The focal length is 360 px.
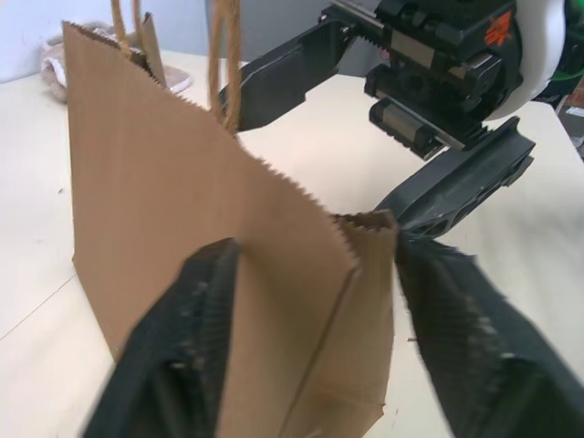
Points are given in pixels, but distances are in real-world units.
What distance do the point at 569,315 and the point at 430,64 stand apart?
0.215 meters

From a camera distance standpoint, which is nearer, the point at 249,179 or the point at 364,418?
the point at 249,179

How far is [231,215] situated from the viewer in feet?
0.328

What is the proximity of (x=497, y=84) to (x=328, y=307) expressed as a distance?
0.108m

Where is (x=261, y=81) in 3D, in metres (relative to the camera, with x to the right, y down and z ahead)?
(-0.012, -0.054, 0.140)

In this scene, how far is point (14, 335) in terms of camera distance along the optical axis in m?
0.211

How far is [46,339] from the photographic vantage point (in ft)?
0.689

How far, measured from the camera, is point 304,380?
8.9 centimetres

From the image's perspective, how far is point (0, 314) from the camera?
221 millimetres

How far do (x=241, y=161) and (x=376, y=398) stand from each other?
8.9cm

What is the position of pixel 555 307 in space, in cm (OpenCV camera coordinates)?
(17.8, 6.0, 24.4)

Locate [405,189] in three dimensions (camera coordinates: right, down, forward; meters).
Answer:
(0.042, -0.012, 0.137)

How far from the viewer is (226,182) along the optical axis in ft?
0.327

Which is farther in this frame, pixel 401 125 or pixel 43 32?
pixel 43 32

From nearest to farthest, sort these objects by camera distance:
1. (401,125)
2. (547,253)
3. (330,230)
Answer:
1. (330,230)
2. (401,125)
3. (547,253)

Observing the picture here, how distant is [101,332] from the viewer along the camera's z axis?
21.6 cm

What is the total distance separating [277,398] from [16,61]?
66.0 cm

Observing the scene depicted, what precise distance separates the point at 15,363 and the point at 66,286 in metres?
0.055

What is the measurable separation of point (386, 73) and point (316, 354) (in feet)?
0.388

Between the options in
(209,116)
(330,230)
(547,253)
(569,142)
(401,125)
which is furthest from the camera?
(569,142)

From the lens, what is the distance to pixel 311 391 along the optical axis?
94 mm

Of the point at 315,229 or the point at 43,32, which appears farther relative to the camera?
the point at 43,32

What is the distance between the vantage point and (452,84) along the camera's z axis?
0.120 m
